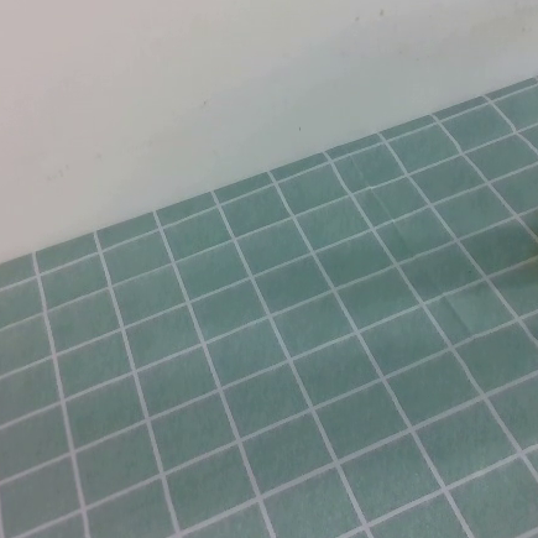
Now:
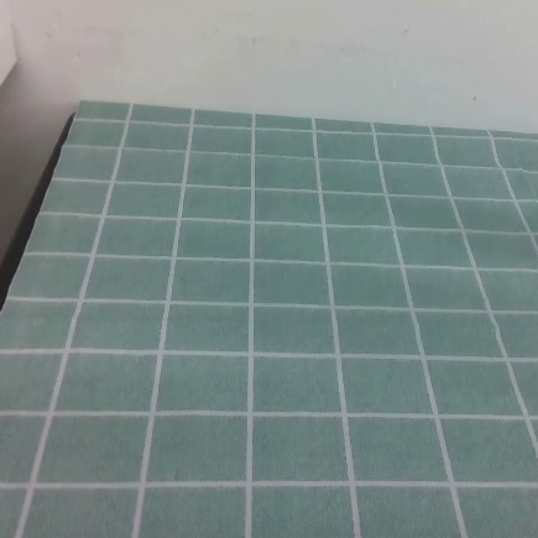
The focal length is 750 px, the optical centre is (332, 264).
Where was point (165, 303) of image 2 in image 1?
[81, 512]
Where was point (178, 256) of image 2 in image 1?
[76, 448]
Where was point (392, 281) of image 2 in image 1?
[285, 383]
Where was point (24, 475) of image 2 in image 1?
out of view
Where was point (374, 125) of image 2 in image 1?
[215, 194]
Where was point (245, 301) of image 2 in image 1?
[156, 473]
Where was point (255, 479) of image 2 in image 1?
out of view
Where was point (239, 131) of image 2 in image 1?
[87, 262]
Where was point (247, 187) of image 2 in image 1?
[117, 329]
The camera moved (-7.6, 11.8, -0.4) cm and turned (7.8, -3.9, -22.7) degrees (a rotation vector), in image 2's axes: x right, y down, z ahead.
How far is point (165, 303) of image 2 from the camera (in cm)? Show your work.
Same point in image 1: (81, 512)
Lens distortion: small
With the camera's turn undone = (81, 512) rotated by (-7.8, 3.9, 22.7) degrees = (28, 509)
Disparity in y = 509 - 303 = 206 px
Pixels from centre = 509 - 264 = 245 px
Depth = (focal length · move down - pixels from centre · move ahead) / disparity = (750 · 11.8 - 245 · (-0.4)) / 206 = (8850 - (-98)) / 206 = 8948 / 206 = 43.4 cm
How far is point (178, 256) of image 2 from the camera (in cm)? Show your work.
Same point in image 1: (76, 448)
Lens distortion: small
With the camera's turn undone = (76, 448) rotated by (-7.8, 3.9, 22.7) degrees = (52, 446)
Disparity in y = 446 - 256 = 190 px
Pixels from centre = 446 - 264 = 182 px
Depth = (focal length · move down - pixels from centre · move ahead) / disparity = (750 · 11.8 - 182 · (-0.4)) / 190 = (8850 - (-72.8)) / 190 = 8922.8 / 190 = 47.0 cm
